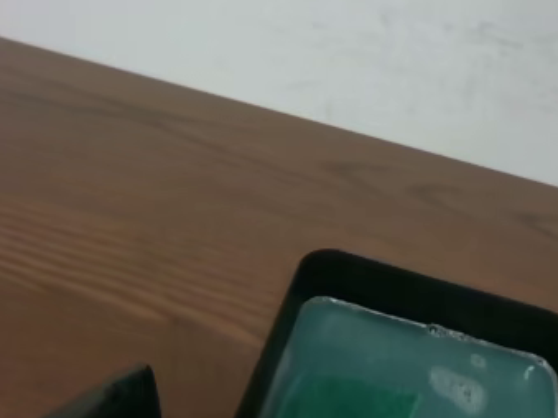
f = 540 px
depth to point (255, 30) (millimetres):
578
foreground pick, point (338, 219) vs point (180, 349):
point (180, 349)
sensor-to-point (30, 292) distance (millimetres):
339
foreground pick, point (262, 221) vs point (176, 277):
point (176, 277)
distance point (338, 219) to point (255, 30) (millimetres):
246
